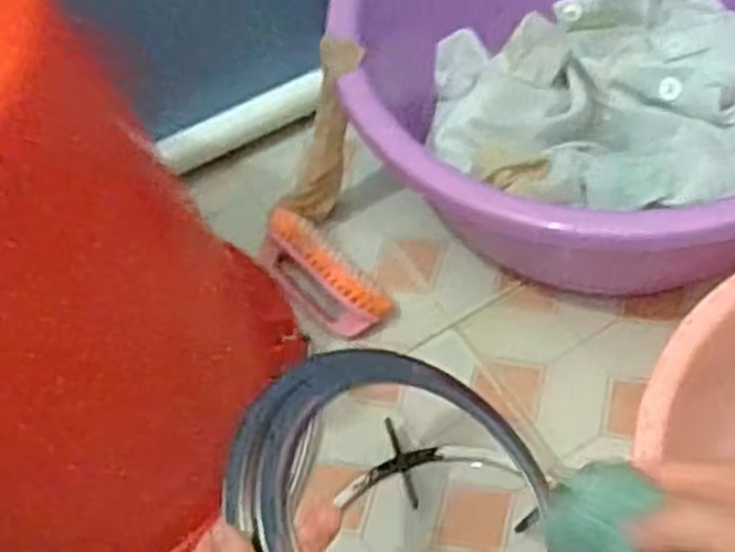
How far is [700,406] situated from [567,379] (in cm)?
13.3

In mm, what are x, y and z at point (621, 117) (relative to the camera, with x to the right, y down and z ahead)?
(229, -142, 770)

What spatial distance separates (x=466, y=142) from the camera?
72.8 cm

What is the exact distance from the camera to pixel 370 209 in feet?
2.710

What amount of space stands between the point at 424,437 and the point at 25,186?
32.1 cm

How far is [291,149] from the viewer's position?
899mm

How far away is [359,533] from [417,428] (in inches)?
3.50

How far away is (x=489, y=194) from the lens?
62.2 cm

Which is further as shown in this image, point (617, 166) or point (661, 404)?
point (617, 166)

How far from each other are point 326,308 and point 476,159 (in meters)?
0.184

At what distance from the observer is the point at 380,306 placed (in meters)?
0.755

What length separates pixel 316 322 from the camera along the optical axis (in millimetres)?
755

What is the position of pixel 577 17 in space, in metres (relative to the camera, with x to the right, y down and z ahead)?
(0.213, -0.261, 0.878)

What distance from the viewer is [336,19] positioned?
0.715m

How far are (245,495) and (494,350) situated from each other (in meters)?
0.329

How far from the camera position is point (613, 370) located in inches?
26.89

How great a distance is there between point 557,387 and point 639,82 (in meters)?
0.283

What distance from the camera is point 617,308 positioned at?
0.722 meters

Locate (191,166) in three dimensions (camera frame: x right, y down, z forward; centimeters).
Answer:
(-15.4, -9.8, 86.0)
